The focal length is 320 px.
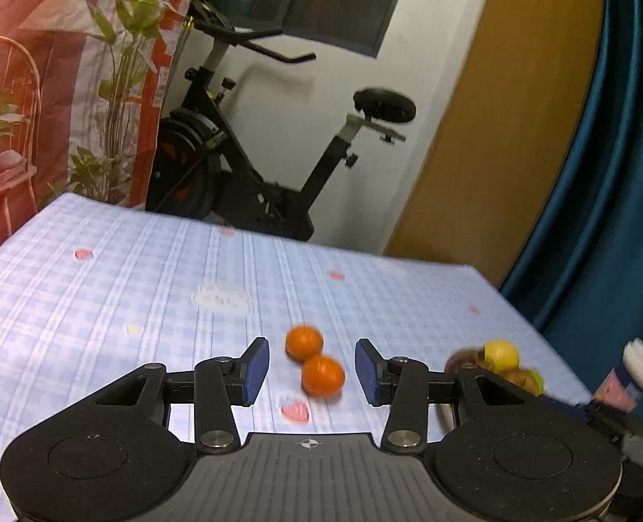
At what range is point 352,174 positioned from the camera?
1290mm

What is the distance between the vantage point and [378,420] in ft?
0.851

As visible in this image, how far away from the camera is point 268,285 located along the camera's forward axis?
1.269ft

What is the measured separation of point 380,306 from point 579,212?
1.900 ft

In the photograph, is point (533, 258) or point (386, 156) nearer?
point (533, 258)

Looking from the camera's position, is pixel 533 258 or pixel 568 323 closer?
pixel 568 323

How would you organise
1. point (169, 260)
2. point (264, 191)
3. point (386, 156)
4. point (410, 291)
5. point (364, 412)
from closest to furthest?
point (364, 412), point (169, 260), point (410, 291), point (264, 191), point (386, 156)

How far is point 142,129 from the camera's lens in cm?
87.1

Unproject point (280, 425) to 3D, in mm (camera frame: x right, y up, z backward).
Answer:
(-31, -130, -225)

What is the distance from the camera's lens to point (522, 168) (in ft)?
1.952

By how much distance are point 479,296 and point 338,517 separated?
62.8 cm

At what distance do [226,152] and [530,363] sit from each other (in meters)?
1.086

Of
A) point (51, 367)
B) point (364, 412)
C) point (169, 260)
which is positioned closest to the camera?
point (51, 367)

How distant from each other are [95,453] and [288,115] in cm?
135.9

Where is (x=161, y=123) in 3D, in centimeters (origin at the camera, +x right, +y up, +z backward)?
(-60.5, 53.2, -102.2)

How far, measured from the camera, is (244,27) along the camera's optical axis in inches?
45.95

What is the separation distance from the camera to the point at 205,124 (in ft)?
3.321

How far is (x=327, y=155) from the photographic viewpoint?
3.258 feet

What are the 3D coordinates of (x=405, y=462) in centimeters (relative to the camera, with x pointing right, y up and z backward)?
(1.7, -4.0, -5.2)

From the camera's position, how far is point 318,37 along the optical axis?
1130mm

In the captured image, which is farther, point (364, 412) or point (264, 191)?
point (264, 191)

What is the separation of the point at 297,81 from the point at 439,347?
3.878 ft

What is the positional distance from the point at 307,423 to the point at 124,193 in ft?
3.326
